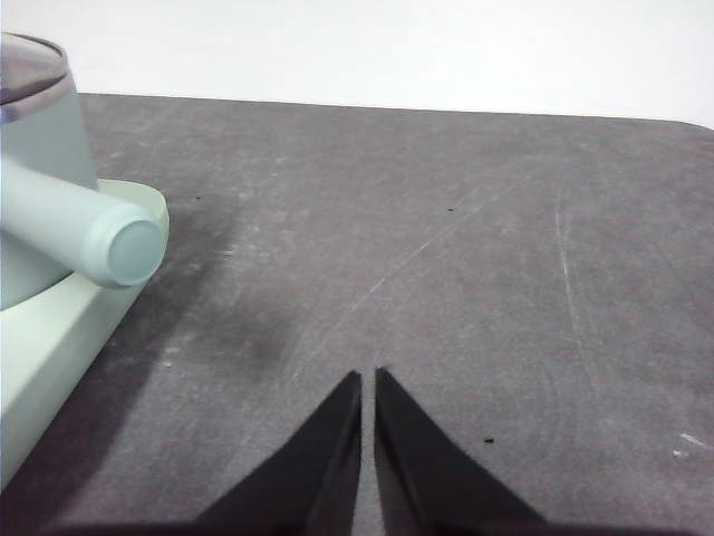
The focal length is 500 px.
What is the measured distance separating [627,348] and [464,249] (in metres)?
0.134

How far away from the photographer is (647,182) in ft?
1.667

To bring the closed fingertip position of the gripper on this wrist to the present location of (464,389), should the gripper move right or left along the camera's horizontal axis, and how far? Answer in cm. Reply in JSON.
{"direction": "right", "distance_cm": 5.3}

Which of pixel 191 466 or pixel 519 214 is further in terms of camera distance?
pixel 519 214

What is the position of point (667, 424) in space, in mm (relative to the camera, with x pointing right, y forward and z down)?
(155, 259, 81)

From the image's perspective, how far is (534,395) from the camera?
0.892ft

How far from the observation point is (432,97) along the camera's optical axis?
0.665 m

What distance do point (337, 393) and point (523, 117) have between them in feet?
2.084

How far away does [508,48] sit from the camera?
0.627m

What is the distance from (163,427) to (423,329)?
15.5 centimetres

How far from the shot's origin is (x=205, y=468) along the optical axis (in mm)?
230

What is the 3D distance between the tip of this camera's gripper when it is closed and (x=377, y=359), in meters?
0.169

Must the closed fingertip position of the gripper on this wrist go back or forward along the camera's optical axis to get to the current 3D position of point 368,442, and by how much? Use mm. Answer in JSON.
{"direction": "forward", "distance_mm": 121}

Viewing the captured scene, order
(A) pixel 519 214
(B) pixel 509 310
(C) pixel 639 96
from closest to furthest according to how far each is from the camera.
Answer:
1. (B) pixel 509 310
2. (A) pixel 519 214
3. (C) pixel 639 96

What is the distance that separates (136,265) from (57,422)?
0.120 meters

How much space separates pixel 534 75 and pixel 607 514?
0.559 metres

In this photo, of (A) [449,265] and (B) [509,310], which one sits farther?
(A) [449,265]

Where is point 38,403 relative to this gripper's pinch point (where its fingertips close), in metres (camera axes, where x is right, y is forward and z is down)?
(-0.134, 0.082, 0.026)

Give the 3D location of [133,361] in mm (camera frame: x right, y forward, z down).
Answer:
(-130, 282, 53)

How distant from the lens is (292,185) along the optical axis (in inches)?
18.66

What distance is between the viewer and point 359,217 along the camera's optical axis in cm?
42.9

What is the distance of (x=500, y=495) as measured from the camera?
0.235 feet

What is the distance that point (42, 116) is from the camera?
22.2cm

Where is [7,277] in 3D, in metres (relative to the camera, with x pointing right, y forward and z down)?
(-0.161, 0.226, 0.005)

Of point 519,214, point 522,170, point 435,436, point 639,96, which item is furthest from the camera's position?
point 639,96

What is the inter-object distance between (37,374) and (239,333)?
115mm

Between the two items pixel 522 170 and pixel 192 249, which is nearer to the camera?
pixel 192 249
